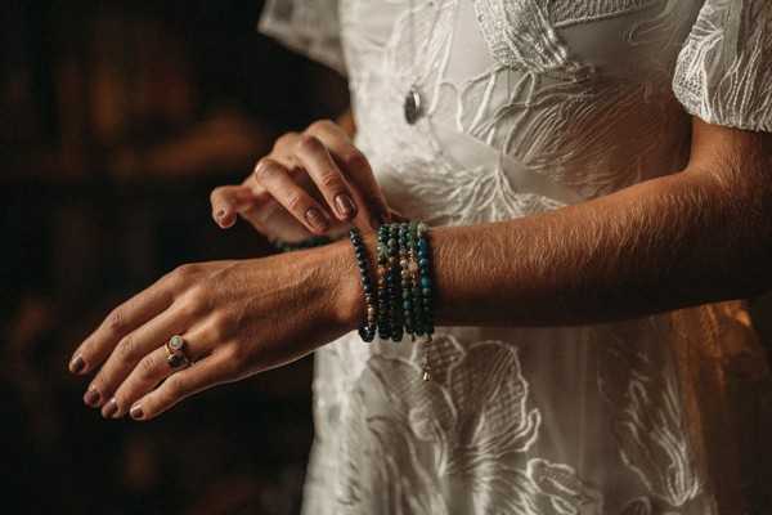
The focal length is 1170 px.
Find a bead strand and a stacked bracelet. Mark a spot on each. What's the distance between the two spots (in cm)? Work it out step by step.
Bead strand: pixel (384, 283), depth ~ 60.8 cm
Stacked bracelet: pixel (398, 285), depth ~ 60.7 cm
Gap across the image ~ 0.7 cm
Depth gap = 60.8 - 60.7 = 0.1 cm
Distance = sqrt(gap across the image**2 + depth gap**2) = sqrt(0.7**2 + 0.1**2) = 0.7 cm
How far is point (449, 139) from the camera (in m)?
0.697
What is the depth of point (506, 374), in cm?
70.7
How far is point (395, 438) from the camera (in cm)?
73.5
